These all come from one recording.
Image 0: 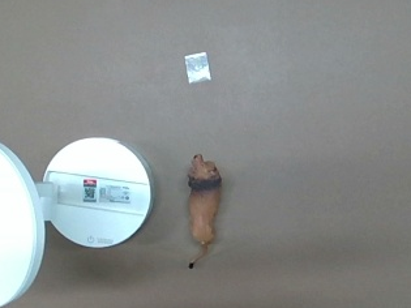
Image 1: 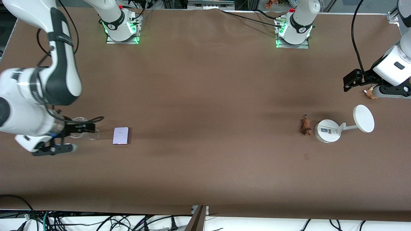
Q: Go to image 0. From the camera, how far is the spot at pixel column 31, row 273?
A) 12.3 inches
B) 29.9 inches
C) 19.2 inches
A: A
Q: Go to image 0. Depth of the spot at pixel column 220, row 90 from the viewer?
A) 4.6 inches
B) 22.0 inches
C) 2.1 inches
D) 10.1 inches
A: B
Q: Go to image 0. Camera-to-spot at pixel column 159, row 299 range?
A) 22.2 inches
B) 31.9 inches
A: A
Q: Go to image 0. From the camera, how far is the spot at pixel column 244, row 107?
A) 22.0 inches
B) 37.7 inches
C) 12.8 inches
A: A
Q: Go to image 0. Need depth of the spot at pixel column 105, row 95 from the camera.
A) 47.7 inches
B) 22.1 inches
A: B
